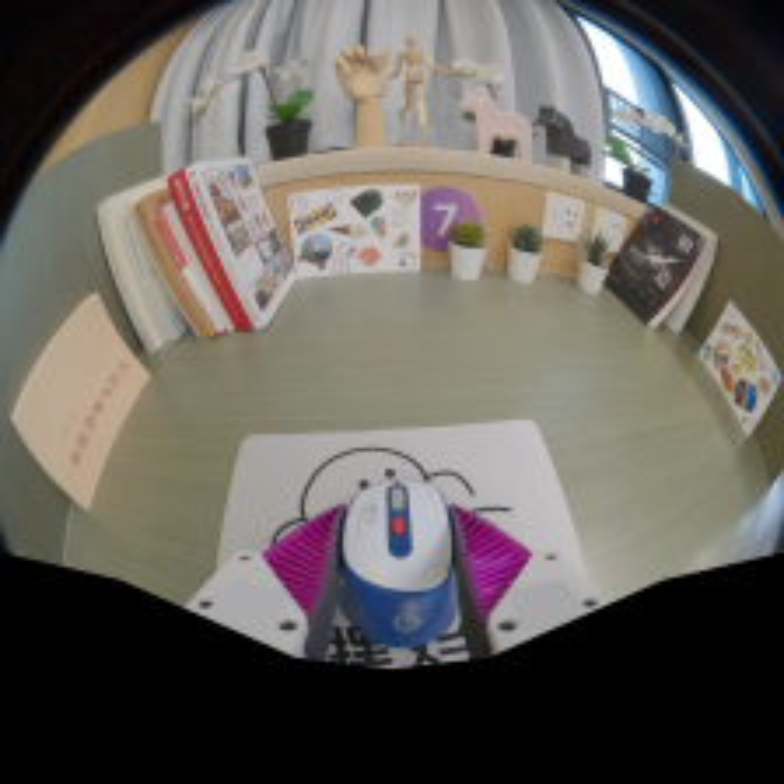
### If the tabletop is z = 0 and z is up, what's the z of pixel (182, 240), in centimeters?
14.6

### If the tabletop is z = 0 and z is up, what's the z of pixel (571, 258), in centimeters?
3.9

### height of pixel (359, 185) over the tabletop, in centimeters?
15.0

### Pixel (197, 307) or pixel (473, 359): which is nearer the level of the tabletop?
pixel (473, 359)

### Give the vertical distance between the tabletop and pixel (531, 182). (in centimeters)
17.6

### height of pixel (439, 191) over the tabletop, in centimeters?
13.7

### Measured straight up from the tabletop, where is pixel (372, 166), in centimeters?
18.1

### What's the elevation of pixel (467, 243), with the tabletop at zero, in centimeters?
5.8

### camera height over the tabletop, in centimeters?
20.4

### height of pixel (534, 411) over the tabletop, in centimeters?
0.0

